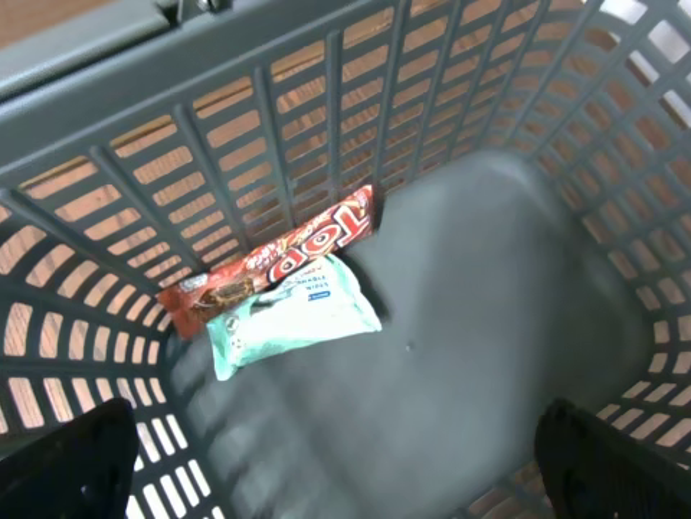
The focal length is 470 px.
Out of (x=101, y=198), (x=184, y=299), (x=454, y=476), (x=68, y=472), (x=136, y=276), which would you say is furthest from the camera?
(x=454, y=476)

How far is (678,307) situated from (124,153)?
1.238 feet

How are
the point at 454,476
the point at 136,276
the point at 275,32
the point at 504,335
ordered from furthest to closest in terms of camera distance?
1. the point at 504,335
2. the point at 454,476
3. the point at 136,276
4. the point at 275,32

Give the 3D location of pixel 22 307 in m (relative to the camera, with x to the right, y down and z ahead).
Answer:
(-0.148, 0.022, 0.209)

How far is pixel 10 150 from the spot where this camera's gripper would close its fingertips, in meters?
0.147

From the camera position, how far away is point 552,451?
0.090m

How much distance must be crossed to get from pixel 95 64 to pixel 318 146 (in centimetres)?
13.1

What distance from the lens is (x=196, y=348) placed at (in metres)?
0.360

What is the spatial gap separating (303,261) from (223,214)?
0.307ft

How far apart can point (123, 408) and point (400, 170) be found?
0.977 feet

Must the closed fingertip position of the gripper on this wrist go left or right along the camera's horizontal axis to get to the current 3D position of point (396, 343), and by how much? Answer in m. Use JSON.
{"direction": "right", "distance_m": 0.043}

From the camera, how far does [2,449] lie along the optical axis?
0.174m

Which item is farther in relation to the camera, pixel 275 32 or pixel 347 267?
pixel 347 267

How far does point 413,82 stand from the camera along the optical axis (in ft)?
0.859

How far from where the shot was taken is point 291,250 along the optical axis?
336mm

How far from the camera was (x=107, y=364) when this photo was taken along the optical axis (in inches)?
10.85

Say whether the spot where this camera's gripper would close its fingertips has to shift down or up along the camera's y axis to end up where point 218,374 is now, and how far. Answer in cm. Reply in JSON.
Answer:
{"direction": "down", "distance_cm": 5.1}

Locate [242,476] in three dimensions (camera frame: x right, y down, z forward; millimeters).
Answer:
(-76, 159, 339)

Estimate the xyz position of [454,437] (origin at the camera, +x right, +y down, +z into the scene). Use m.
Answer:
(0.081, 0.134, 0.352)

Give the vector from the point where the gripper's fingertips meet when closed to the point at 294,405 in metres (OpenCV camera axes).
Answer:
(-0.036, 0.077, 0.260)

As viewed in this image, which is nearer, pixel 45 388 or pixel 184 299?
pixel 45 388

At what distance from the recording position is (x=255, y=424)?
0.350 m

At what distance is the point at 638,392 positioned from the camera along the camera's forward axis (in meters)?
0.344

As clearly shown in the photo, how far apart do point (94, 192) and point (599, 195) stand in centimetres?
34.7

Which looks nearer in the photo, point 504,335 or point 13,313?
point 13,313

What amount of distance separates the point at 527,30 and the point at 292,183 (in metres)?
0.166

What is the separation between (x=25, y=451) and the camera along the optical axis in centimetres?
6.9
